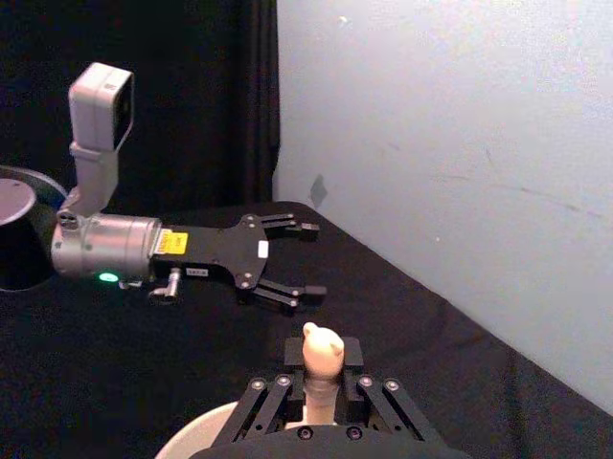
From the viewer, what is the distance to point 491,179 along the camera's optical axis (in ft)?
1.433

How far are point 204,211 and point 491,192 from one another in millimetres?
545

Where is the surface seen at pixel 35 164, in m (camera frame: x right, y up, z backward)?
(-0.548, 0.133, -0.764)

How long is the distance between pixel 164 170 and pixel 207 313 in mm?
529

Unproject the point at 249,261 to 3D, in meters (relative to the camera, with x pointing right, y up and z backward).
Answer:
(-0.047, -0.027, -0.324)

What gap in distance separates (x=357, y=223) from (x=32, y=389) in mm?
517

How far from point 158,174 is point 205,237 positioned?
2.052 ft

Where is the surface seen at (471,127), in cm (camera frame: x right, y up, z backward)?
(20.1, 12.3, -45.0)

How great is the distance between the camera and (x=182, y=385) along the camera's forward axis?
0.364 m

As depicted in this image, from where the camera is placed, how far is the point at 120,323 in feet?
1.457

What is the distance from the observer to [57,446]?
29.7 centimetres

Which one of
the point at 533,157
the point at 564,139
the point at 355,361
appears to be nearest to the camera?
the point at 355,361

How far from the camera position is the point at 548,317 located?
400 millimetres

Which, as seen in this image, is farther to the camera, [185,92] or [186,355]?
[185,92]

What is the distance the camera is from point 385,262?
2.005 feet

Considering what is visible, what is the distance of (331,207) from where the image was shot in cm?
76.8

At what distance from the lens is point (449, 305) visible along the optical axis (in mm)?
502

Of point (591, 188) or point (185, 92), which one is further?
point (185, 92)

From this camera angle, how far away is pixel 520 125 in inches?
15.62

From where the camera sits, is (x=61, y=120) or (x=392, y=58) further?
(x=61, y=120)

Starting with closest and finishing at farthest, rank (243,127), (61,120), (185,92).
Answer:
(61,120)
(185,92)
(243,127)

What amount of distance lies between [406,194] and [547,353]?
271 millimetres

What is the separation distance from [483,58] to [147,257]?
413mm
